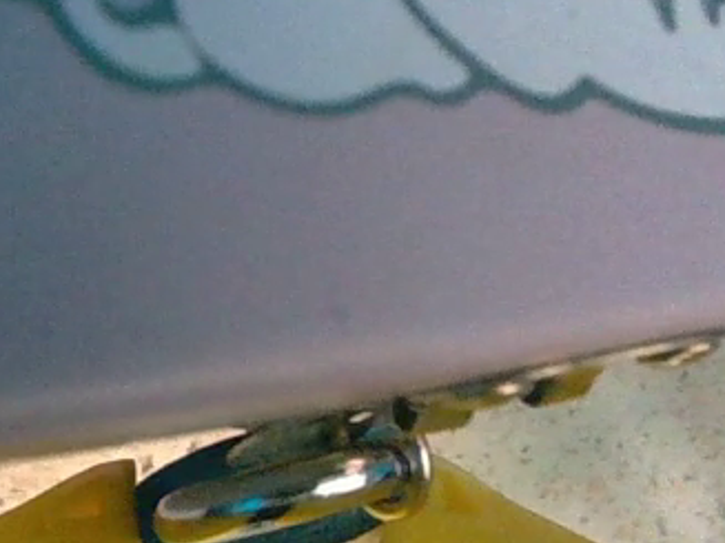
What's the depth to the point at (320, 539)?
3.0 inches
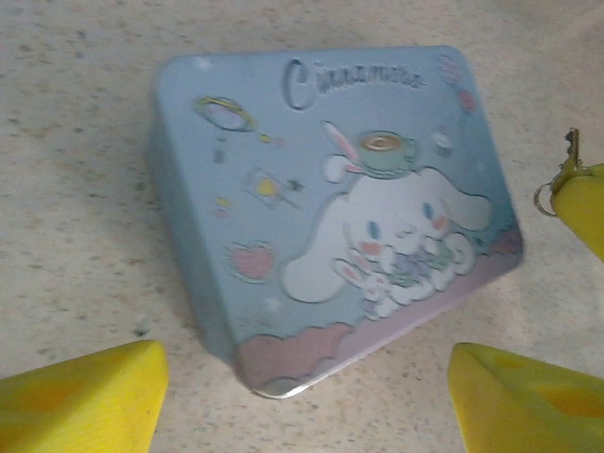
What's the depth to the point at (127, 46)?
7.8 inches
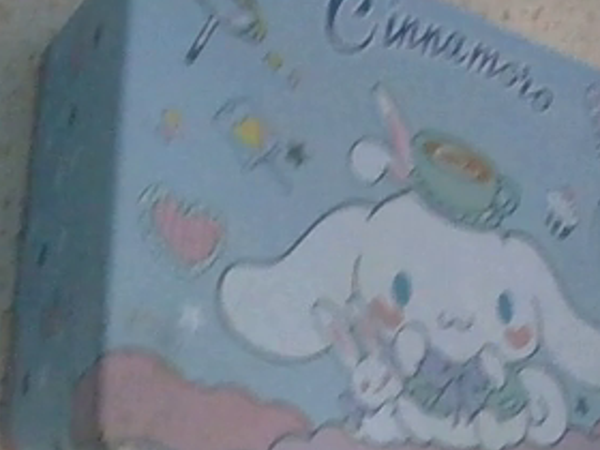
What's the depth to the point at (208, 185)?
6.8 inches
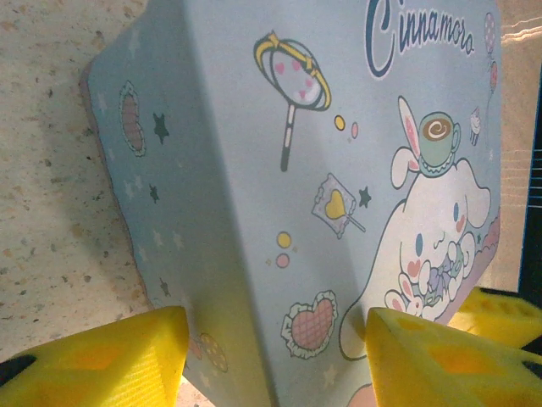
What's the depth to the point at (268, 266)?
2.5 inches
